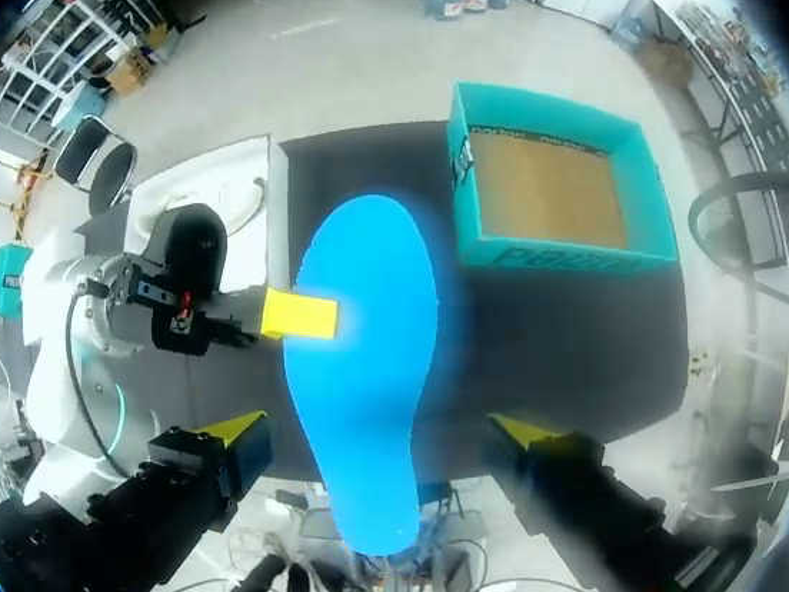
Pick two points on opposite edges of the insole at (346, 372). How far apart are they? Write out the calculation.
Physical size ≈ 8.0 cm
Edge pixels: (285, 367), (423, 379)
Apparent size = √((423 − 285)² + (379 − 367)²) = 139 px
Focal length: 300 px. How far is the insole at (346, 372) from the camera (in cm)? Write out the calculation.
Distance from the camera = focal length × physical size / apparent size = 300 × 8.0 / 139 = 17.3 cm
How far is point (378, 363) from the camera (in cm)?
16.5
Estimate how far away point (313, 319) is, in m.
0.163
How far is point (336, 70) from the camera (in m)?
1.373
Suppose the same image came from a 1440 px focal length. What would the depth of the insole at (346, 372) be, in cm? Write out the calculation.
Distance from the camera = focal length × physical size / apparent size = 1440 × 8.0 / 139 = 82.9 cm
